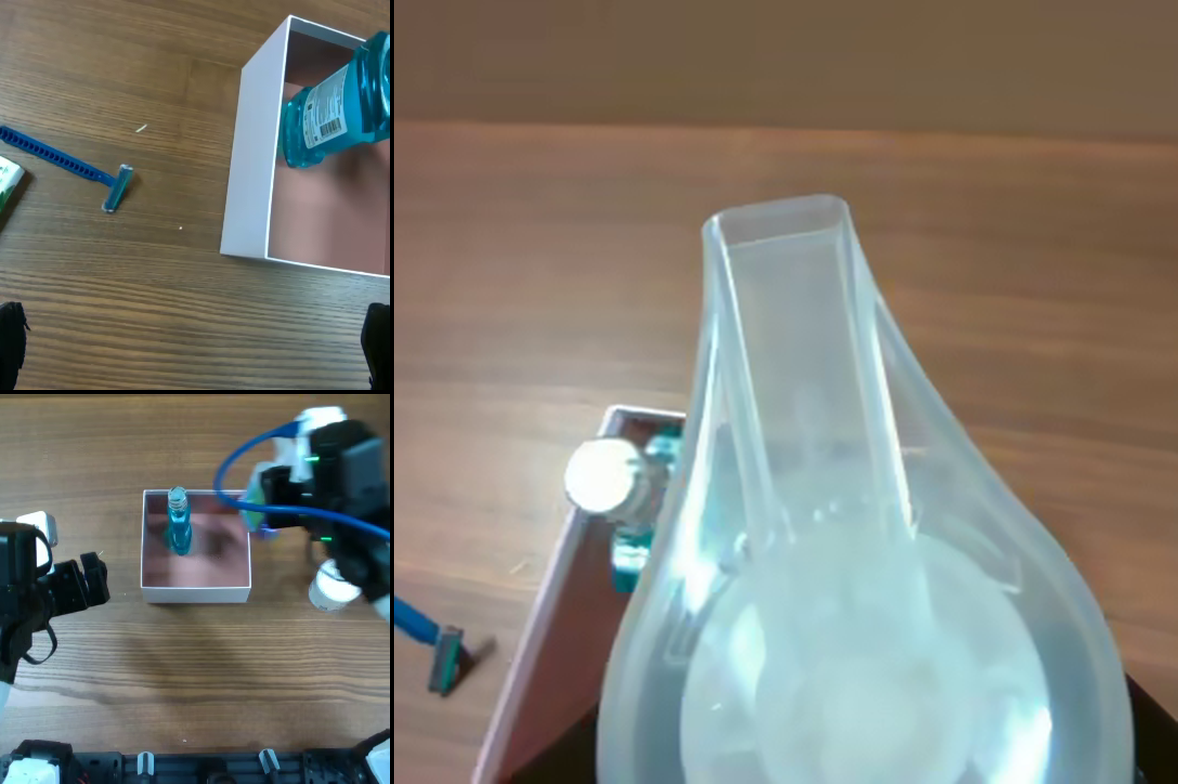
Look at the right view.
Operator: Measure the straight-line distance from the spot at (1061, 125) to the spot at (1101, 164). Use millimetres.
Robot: About 40 mm.
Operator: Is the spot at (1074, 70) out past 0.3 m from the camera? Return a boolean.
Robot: true
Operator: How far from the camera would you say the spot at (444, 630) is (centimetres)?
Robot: It's 44.7 cm away.
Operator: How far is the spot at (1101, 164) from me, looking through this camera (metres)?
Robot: Maybe 0.471 m.
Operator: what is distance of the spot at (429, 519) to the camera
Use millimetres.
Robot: The camera is 501 mm from the spot at (429, 519).
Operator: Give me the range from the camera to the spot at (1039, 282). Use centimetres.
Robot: Close to 44.7 cm.
